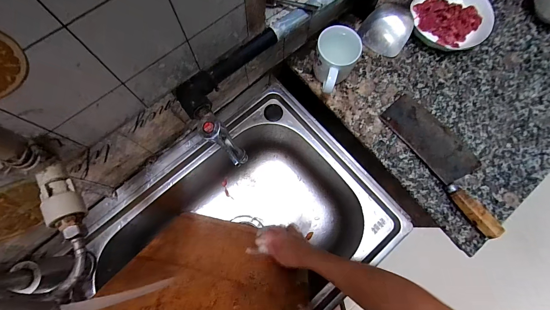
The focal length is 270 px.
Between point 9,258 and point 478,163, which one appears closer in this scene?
point 9,258

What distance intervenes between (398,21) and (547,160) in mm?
379

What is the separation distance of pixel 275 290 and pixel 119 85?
0.369 m

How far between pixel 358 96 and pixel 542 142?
1.161 ft

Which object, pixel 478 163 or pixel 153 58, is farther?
pixel 478 163

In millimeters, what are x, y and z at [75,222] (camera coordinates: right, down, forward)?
(-213, 73, 284)

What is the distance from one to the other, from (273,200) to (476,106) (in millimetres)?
473

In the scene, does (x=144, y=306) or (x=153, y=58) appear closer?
(x=153, y=58)

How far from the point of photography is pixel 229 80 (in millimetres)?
462

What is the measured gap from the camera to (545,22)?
0.560 m

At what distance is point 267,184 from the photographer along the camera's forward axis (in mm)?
667

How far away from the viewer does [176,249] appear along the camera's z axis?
47.5cm

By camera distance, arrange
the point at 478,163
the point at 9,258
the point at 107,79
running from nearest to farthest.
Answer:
the point at 107,79 → the point at 9,258 → the point at 478,163

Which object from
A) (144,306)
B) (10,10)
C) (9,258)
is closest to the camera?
(10,10)

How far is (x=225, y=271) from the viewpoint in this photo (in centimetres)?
45.1

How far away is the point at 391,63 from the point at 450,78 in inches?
4.74

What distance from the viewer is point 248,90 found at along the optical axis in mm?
530

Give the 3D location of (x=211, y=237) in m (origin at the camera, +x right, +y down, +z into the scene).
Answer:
(-0.131, 0.170, 0.545)

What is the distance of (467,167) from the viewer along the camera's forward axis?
47.8 cm

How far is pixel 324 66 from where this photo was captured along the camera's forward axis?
0.470 metres

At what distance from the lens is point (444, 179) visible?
46.7 cm

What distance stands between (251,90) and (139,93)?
238mm

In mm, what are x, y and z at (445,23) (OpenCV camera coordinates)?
(340, -262, 529)
